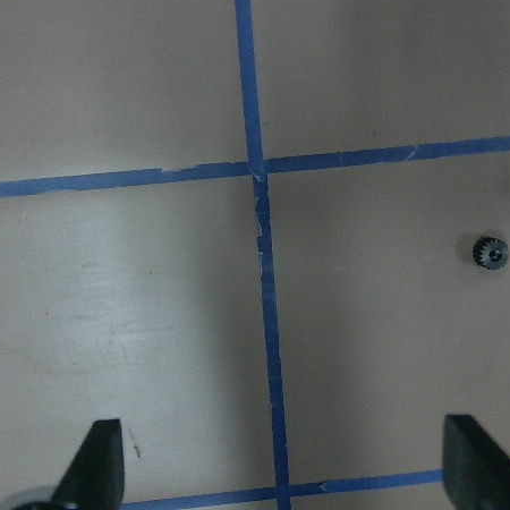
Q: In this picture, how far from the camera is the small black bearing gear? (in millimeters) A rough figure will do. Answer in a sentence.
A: The camera is 363 millimetres from the small black bearing gear.
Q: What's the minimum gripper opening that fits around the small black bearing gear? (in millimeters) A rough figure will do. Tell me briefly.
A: Something like 24 millimetres.
